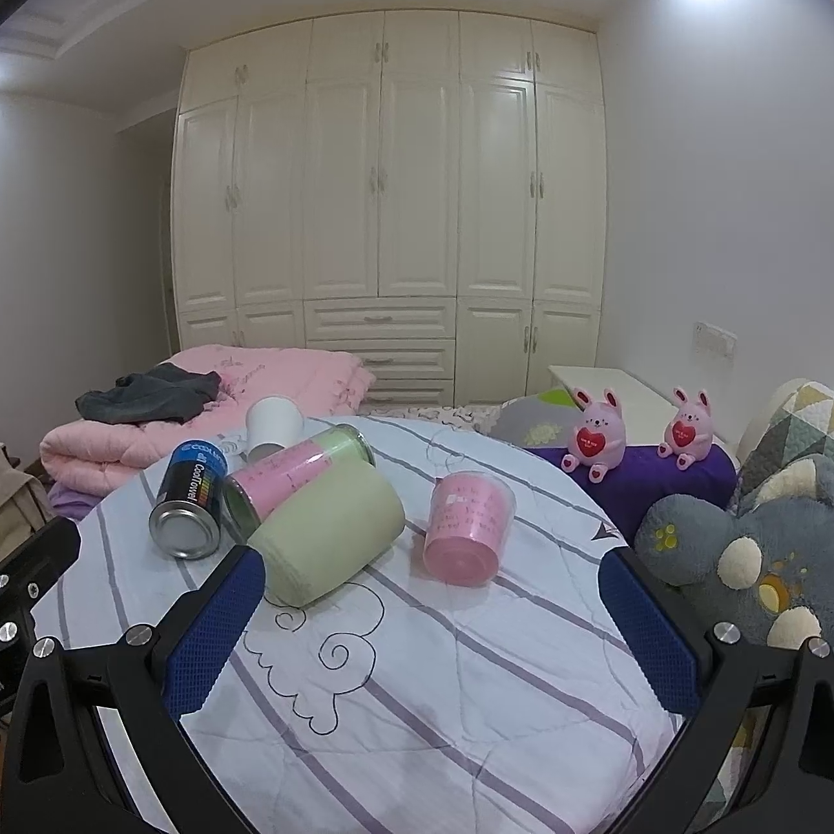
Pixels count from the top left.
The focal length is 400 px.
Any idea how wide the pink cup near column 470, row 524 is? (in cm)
5.8 centimetres.
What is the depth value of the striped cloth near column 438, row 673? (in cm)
20.8 centimetres.
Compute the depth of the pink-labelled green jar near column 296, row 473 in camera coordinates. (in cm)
31.6 centimetres.
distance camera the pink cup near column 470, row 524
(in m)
0.267 metres.
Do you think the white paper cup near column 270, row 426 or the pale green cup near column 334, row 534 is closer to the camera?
The pale green cup.
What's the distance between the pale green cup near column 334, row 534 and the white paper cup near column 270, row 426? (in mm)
194 millimetres.
